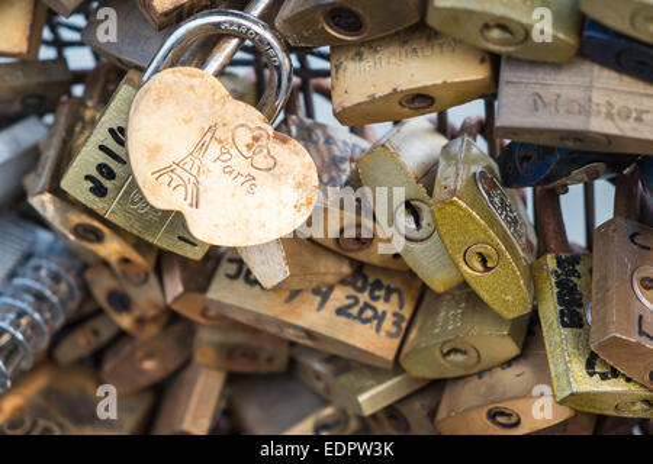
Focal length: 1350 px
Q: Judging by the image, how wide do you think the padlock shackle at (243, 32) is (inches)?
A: 1.3 inches
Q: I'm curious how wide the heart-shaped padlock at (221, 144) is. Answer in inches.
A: 1.8 inches
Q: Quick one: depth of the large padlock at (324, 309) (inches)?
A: 16.9 inches
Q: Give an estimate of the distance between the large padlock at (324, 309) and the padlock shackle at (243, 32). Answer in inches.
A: 4.3 inches
